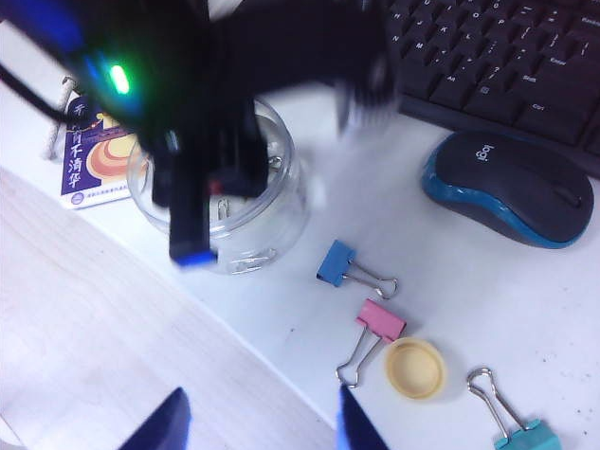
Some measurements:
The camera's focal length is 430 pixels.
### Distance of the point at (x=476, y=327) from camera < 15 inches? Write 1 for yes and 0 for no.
1

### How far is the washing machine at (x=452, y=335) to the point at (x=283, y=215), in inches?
Not visible

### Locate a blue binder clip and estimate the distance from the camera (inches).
(x=334, y=264), 10.5 inches

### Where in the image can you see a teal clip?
(x=527, y=439)

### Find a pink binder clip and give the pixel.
(x=378, y=321)

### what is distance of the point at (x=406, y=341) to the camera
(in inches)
About 9.4 inches

